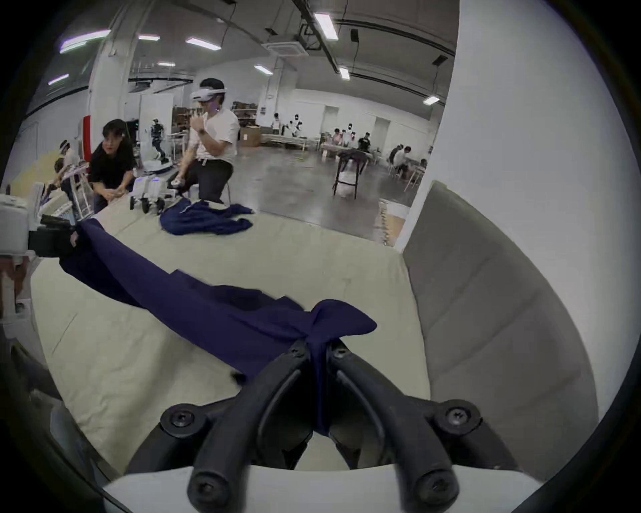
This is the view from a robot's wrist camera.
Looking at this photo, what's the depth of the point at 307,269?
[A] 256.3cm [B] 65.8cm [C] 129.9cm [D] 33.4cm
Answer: B
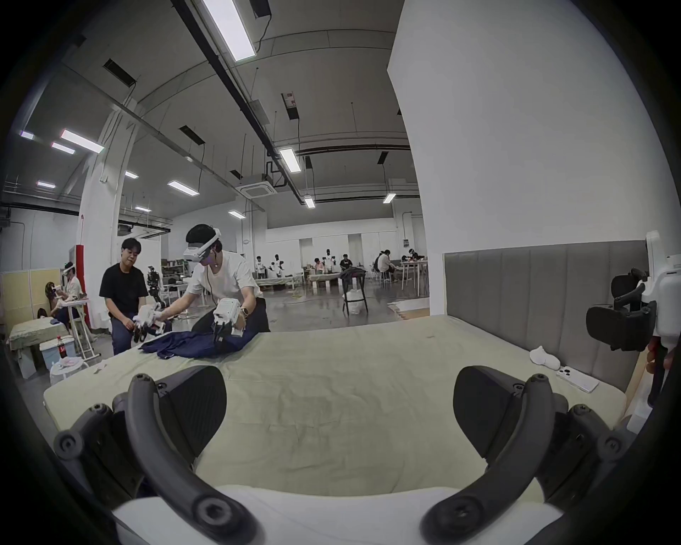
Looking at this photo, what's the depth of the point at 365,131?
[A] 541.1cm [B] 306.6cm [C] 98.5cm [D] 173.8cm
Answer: A
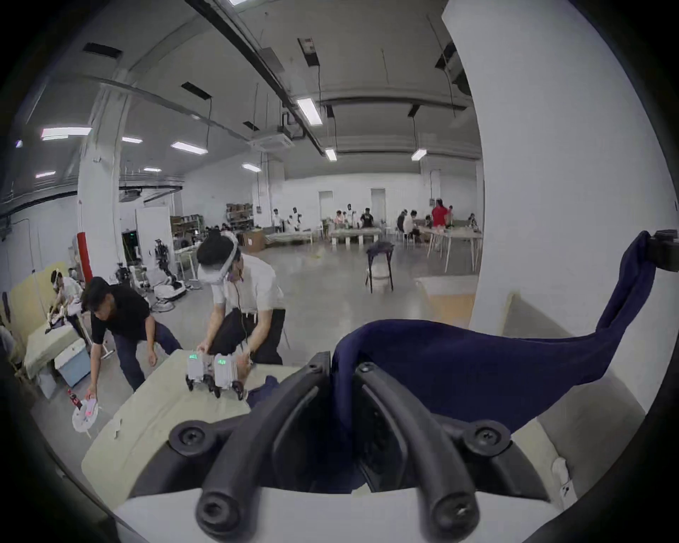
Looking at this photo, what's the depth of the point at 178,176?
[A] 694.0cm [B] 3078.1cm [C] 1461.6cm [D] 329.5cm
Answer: A
